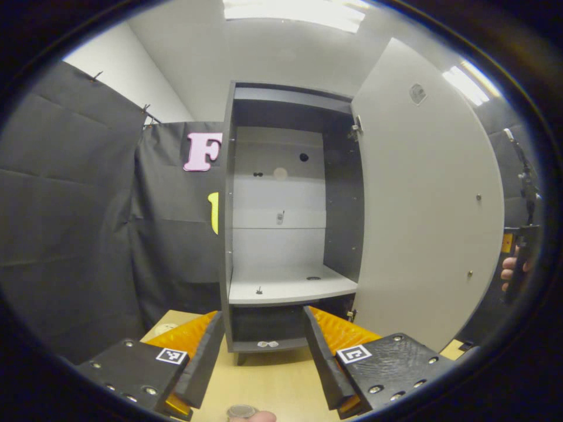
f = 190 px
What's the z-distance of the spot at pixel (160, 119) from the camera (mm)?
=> approx. 1223 millimeters
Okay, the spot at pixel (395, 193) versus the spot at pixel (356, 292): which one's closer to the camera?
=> the spot at pixel (395, 193)
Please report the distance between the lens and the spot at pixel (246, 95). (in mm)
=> approx. 420 millimeters
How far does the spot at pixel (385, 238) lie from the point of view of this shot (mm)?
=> approx. 412 millimeters
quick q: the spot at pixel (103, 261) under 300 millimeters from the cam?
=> no
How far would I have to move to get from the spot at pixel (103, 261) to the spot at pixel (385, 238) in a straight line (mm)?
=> approx. 1143 millimeters
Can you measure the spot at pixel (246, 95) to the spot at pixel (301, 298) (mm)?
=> approx. 644 millimeters
